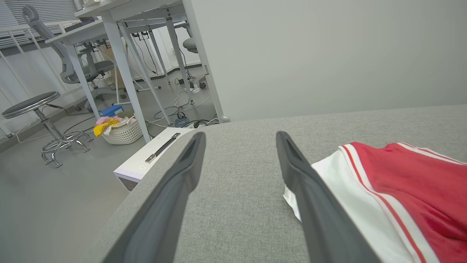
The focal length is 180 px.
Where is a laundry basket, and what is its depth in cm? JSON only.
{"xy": [124, 135], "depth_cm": 120.2}
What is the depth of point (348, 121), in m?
0.337
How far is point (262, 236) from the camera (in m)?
0.196
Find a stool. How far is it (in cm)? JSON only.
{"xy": [62, 141], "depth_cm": 129.9}
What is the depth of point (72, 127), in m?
1.937
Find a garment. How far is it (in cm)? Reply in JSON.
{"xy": [396, 185], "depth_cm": 18.8}
